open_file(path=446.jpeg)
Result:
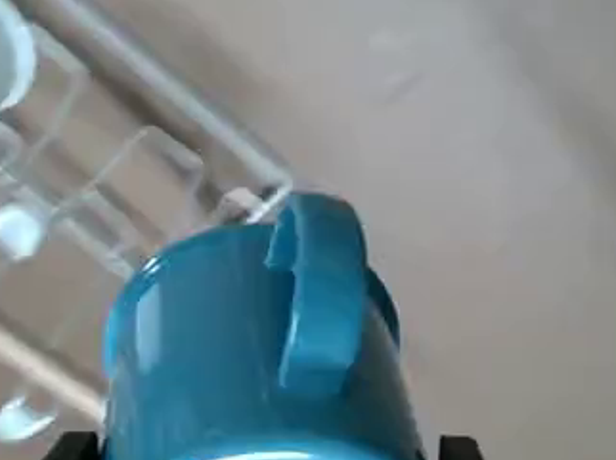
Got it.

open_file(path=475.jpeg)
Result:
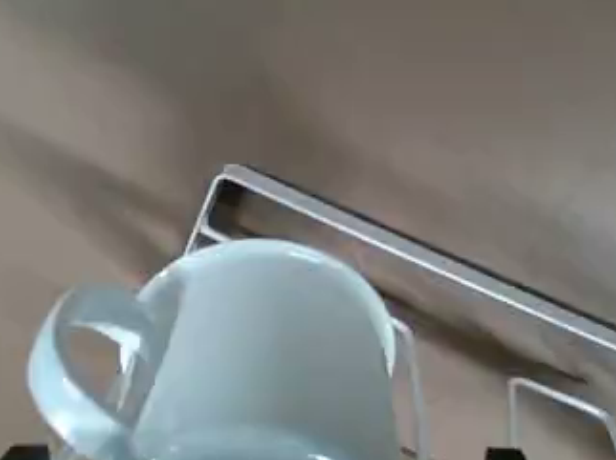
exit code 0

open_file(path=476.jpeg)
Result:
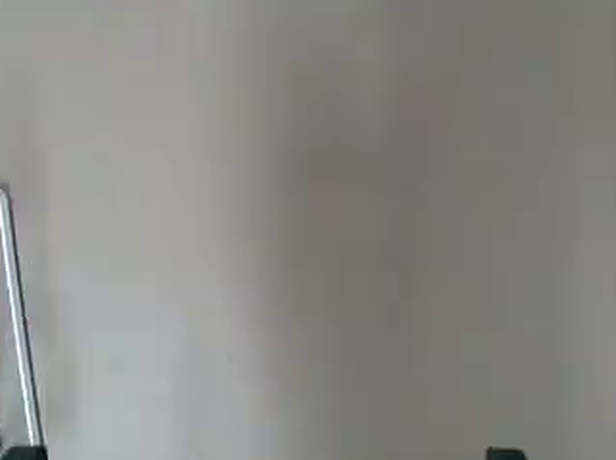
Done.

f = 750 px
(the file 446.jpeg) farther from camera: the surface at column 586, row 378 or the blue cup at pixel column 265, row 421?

The surface at column 586, row 378

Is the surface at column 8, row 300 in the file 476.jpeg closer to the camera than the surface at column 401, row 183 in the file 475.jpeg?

Nope

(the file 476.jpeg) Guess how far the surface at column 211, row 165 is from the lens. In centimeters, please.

50.8 centimetres

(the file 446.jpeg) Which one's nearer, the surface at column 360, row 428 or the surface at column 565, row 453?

The surface at column 360, row 428

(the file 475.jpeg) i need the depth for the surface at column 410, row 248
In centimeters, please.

29.7 centimetres

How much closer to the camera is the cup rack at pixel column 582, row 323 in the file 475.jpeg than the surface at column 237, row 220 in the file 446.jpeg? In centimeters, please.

18.2 centimetres

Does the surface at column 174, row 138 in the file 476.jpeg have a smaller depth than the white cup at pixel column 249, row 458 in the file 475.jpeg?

Nope

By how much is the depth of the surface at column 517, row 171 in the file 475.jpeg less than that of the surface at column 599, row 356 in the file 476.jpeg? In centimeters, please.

25.3 centimetres

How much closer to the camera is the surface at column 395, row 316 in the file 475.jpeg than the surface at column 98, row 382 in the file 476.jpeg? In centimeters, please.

19.8 centimetres

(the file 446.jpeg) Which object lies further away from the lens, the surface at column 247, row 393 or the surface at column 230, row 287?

The surface at column 230, row 287

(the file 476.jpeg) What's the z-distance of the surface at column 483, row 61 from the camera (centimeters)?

51.8 centimetres

